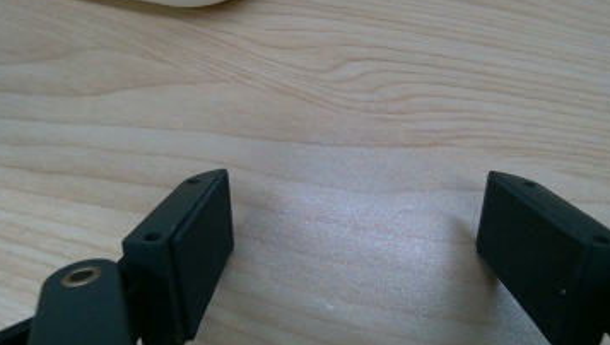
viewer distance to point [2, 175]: 11.9 centimetres
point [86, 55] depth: 14.3 centimetres
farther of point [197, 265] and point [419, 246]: point [419, 246]
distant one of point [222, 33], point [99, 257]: point [222, 33]
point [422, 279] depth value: 9.7 centimetres
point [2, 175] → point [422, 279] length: 12.9 centimetres
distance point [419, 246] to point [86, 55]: 13.7 centimetres
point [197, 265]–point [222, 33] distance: 10.4 centimetres
